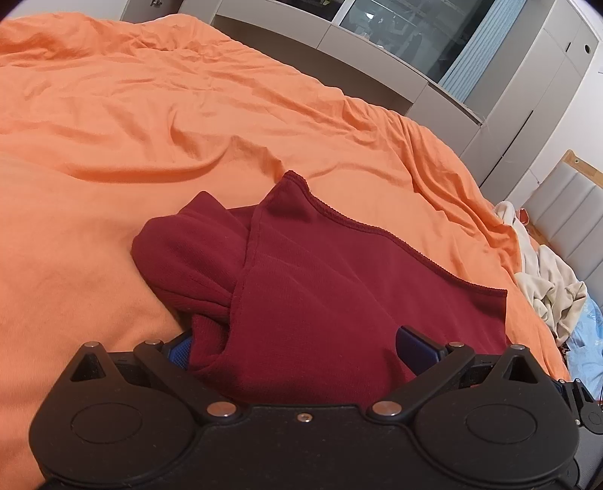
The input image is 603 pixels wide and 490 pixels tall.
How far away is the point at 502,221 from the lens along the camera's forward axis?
2.350ft

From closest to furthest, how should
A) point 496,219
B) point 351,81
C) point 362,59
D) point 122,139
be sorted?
1. point 122,139
2. point 496,219
3. point 362,59
4. point 351,81

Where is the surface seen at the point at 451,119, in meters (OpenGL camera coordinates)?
(0.920, 0.886, -1.443)

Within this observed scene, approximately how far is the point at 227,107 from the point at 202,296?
0.523 metres

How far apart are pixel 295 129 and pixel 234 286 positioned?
49.6 cm

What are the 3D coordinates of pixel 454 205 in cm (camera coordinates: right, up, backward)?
(43.4, 15.9, -72.9)

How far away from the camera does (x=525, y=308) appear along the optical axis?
16.12 inches

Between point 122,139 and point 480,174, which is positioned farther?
point 480,174

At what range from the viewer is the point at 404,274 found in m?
0.295

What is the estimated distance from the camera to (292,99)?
0.699 m

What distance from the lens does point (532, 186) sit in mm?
1459

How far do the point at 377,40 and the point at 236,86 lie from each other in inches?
79.93

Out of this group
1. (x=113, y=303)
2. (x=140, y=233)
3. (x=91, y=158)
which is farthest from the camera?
(x=91, y=158)

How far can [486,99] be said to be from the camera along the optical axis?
4.664 ft

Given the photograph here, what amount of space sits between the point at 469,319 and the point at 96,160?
46.5 cm

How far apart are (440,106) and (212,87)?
1.451m

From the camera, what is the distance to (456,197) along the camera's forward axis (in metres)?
0.729

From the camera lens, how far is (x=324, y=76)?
1503mm

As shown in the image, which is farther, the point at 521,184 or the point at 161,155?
the point at 521,184

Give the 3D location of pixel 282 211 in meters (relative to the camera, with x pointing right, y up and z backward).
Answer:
(-0.023, 0.047, -0.272)

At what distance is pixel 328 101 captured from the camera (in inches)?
28.90

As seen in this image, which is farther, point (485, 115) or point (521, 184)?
point (521, 184)

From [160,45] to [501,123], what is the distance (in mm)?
1944
